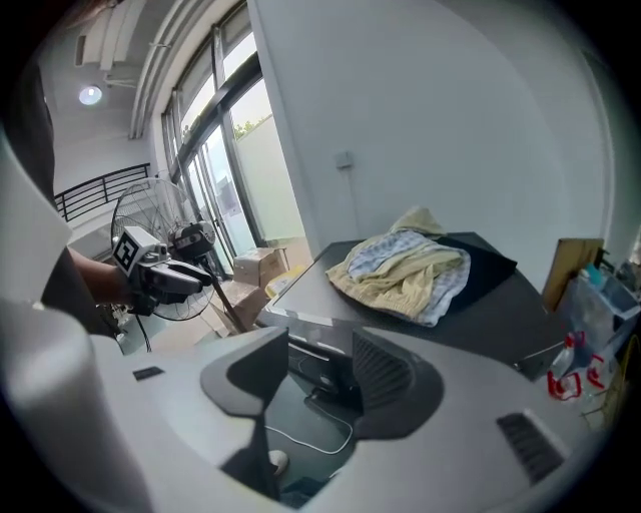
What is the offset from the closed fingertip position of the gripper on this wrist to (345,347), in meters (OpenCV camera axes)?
(0.045, 0.089, 0.102)

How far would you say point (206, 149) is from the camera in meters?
1.658

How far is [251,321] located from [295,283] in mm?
1059

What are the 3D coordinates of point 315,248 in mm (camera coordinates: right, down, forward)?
(-31, -37, 1076)

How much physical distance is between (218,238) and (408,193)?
2.670 meters

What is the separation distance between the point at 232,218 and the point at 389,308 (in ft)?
7.463

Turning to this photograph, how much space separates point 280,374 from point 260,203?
179.8 cm

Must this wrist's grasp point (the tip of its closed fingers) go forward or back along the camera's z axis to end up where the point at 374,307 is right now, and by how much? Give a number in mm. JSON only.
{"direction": "forward", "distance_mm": 137}

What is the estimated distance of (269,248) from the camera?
152.1 centimetres

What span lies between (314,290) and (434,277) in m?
0.274

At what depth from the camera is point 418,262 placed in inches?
10.88

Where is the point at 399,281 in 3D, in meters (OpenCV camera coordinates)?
(0.155, 0.053, 0.275)

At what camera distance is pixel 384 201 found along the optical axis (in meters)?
0.751

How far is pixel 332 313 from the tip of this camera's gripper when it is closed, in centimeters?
19.4

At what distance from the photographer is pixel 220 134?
141.1 centimetres

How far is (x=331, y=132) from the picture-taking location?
70.8 cm

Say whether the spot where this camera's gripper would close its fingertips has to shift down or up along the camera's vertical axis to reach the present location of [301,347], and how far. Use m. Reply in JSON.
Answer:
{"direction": "down", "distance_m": 0.108}

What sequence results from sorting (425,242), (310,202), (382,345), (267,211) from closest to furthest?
(382,345) < (425,242) < (310,202) < (267,211)

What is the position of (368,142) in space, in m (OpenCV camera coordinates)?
(0.245, -0.573, 0.654)

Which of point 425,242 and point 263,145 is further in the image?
point 263,145

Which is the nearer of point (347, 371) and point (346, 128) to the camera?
point (347, 371)

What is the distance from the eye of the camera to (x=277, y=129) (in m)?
0.801

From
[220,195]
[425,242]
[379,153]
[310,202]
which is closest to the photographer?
[425,242]

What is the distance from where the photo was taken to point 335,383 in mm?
228

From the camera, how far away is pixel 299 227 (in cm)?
150.1

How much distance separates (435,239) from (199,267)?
1087 millimetres

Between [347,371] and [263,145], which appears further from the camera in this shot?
[263,145]
